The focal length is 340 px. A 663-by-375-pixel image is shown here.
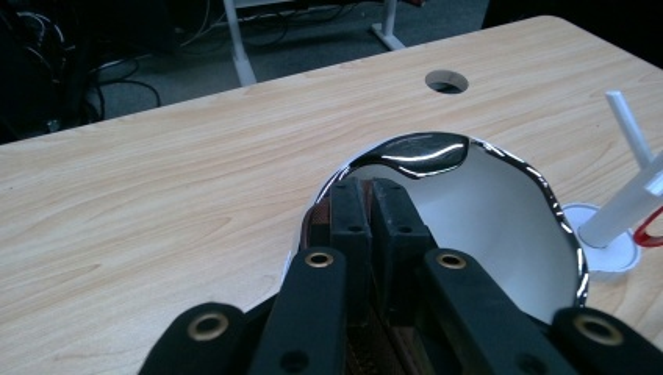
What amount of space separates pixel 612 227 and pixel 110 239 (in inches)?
14.28

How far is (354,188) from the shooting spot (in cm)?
10.5

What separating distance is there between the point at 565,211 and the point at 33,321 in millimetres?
389

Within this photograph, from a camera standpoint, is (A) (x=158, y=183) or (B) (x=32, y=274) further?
(A) (x=158, y=183)

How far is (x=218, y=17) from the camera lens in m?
1.82

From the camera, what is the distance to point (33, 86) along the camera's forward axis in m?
1.14

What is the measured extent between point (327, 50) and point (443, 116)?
5.219 ft

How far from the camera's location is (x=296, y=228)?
268 millimetres

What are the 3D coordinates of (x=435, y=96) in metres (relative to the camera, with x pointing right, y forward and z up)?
(0.118, 0.379, 0.102)

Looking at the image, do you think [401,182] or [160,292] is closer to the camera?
[401,182]

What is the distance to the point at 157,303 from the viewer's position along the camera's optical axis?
230 millimetres

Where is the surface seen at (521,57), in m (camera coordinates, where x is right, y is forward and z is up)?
(0.246, 0.431, 0.167)

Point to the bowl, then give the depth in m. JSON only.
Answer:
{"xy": [476, 211], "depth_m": 0.196}

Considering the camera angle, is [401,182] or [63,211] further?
[63,211]

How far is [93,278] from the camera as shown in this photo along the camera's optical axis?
0.792 feet

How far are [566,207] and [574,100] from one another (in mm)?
176

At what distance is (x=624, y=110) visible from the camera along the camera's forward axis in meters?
0.19

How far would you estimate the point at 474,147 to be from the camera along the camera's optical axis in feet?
0.56
